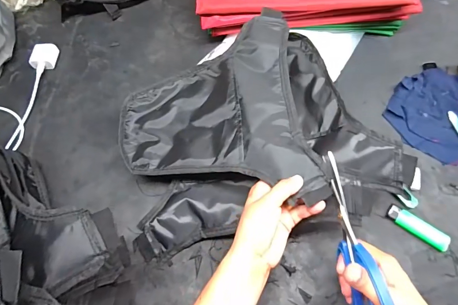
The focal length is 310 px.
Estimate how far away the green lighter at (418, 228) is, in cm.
43.2
